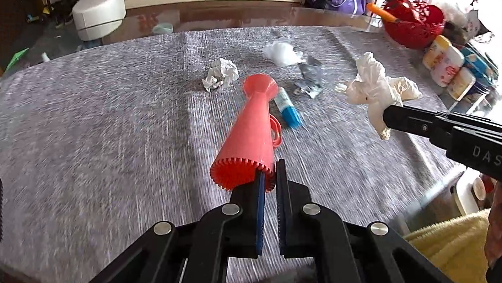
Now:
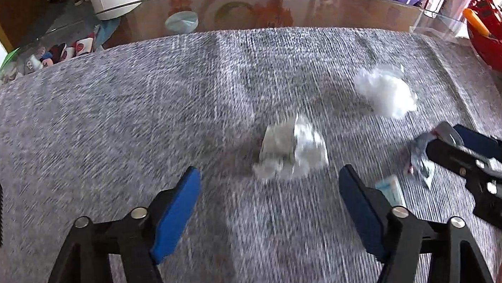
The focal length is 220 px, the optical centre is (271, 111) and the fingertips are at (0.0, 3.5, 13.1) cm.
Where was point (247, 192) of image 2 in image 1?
[199, 97]
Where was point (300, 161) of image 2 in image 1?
[225, 77]
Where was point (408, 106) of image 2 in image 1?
[295, 59]
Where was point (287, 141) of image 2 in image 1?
[218, 70]
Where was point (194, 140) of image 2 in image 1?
[173, 79]
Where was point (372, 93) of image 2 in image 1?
[272, 54]
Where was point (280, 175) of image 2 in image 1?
[215, 84]
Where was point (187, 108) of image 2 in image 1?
[169, 66]
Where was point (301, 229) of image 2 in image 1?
[228, 114]
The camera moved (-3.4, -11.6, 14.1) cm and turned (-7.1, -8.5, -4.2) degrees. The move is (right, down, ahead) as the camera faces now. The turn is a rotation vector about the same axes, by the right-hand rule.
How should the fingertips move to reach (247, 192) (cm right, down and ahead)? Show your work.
Same point in image 1: (199, 97)
Lens distortion: small
Corrected for the turn = (199, 97) rotated by (7.1, 8.5, 4.2) degrees = (235, 66)
Shift in y = 66 - 192 = -126 px
Pixels from centre = 66 - 111 = -45 px
Depth = (focal length × move down - pixels from centre × move ahead) / shift = (220 × (-11.6) - (-45) × 14.1) / (-126) = (-2552 - (-634.5)) / (-126) = -1917.5 / (-126) = 15.2 cm
Right of the camera ≈ -1.8 cm
Down from the camera ≈ 5.9 cm
From the fingertips = (right, down, depth) - fingertips = (-1.8, 5.9, 15.2) - (0.0, 3.5, 13.1) = (-1.8, 2.4, 2.1) cm
Between the fingers? no
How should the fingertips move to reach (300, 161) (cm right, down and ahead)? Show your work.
Same point in image 1: (225, 77)
Lens distortion: small
Corrected for the turn = (225, 77) rotated by (7.1, 8.5, 4.2) degrees = (261, 47)
Shift in y = 47 - 161 = -114 px
Pixels from centre = 47 - 111 = -64 px
Depth = (focal length × move down - pixels from centre × move ahead) / shift = (220 × (-11.6) - (-64) × 14.1) / (-114) = (-2552 - (-902.4)) / (-114) = -1649.6 / (-114) = 14.5 cm
Right of the camera = (x - centre x) × depth / focal length = (300 - 271) × 14.5 / 220 = 1.9 cm
Down from the camera = (y - centre y) × depth / focal length = (161 - 111) × 14.5 / 220 = 3.3 cm
From the fingertips = (right, down, depth) - fingertips = (1.9, 3.3, 14.5) - (0.0, 3.5, 13.1) = (1.9, -0.2, 1.4) cm
Between the fingers? maybe
